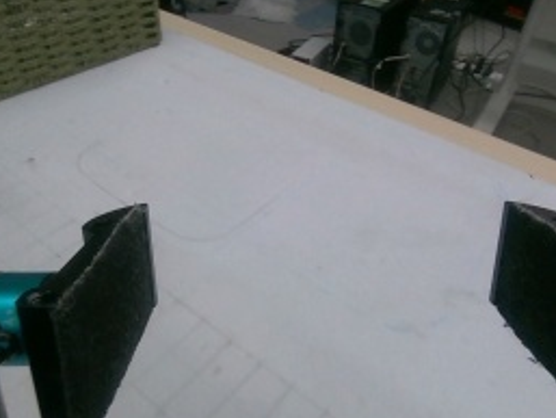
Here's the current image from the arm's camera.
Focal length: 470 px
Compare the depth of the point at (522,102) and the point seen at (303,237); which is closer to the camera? The point seen at (303,237)
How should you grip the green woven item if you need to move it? Gently, by its upper rim
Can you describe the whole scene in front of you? Your two dark gripper fingers are open over a pale tabletop with faint lines drawn on it. A green woven item sits at the upper left, near the table's light wooden edge. Beyond the table, you can see black computer equipment and tangled cables.
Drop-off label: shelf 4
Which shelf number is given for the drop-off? Shelf 4
